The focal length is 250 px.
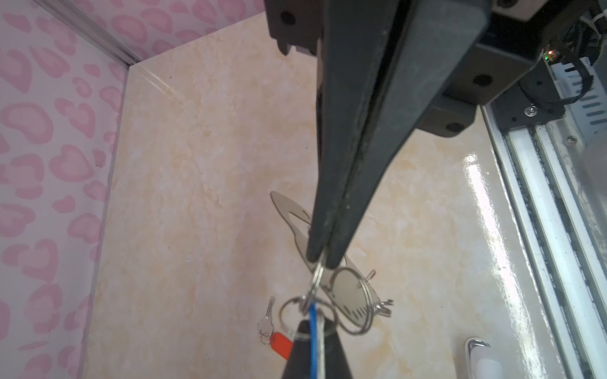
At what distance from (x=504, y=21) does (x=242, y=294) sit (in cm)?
40.8

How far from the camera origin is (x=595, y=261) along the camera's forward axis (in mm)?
265

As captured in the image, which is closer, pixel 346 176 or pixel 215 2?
pixel 346 176

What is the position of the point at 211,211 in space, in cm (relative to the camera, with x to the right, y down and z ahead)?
(-16.2, 3.7, 45.7)

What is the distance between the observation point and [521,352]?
26.8cm

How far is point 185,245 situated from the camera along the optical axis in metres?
0.46

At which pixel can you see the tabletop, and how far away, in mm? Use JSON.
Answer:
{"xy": [197, 198], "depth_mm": 475}

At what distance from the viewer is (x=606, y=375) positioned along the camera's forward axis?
241 millimetres

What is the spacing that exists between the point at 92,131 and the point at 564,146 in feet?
2.76

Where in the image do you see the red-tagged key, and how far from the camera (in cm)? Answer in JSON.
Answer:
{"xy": [274, 338], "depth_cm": 36.2}

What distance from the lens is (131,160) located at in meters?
0.56

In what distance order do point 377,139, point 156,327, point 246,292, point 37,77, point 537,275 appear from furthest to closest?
point 37,77
point 156,327
point 246,292
point 537,275
point 377,139

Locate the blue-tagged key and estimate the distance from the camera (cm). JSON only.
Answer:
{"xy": [313, 339], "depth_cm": 8.0}

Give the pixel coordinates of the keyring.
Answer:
[348,290]

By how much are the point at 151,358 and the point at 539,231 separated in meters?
0.58

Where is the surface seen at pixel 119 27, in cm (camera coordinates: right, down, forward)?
(-43.3, -35.9, 61.9)

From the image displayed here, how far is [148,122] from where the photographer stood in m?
0.58

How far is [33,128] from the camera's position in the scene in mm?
488

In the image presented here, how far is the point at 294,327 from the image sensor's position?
14.09 inches

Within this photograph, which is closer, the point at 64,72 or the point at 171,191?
the point at 171,191

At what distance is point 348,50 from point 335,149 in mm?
26
